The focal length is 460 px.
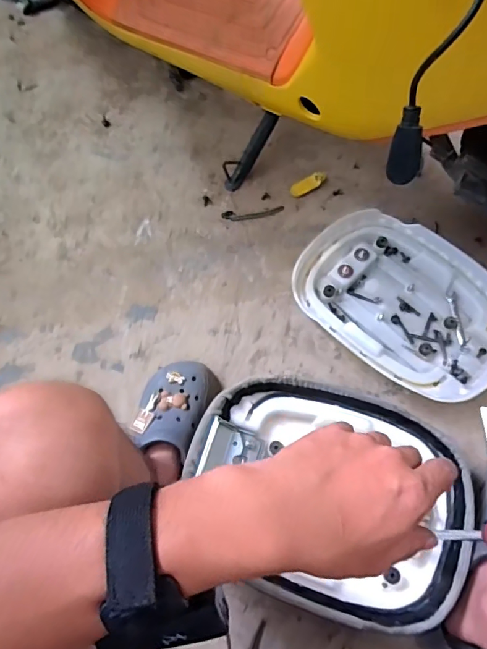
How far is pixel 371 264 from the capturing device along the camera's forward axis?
816 mm

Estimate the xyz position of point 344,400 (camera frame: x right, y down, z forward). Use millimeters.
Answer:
(141, 106, 646)

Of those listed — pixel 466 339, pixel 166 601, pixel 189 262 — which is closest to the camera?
pixel 166 601

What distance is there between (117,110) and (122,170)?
160 mm

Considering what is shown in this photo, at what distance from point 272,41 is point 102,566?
756mm

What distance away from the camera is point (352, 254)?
0.815 m

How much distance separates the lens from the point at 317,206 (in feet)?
2.940

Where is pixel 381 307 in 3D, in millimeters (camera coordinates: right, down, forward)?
(235, -29, 790)

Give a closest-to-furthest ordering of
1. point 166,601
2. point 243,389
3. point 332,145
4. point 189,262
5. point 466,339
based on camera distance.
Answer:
1. point 166,601
2. point 243,389
3. point 466,339
4. point 189,262
5. point 332,145

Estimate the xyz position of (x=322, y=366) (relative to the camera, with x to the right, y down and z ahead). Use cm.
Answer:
(13.1, 6.9, 76.4)

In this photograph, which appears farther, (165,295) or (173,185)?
(173,185)

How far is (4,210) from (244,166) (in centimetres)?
48.0

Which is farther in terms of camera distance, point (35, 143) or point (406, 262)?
point (35, 143)

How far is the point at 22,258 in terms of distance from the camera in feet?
2.810

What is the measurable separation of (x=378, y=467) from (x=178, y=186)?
0.781 metres

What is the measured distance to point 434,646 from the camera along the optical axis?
0.596 metres

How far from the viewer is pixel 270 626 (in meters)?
0.619

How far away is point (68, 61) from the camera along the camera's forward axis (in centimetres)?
106.7

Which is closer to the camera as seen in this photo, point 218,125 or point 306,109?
point 306,109

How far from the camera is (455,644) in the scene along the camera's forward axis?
0.569 m

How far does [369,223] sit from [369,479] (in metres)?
0.672

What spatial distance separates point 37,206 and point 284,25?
0.555 meters

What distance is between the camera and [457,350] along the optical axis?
0.751 meters
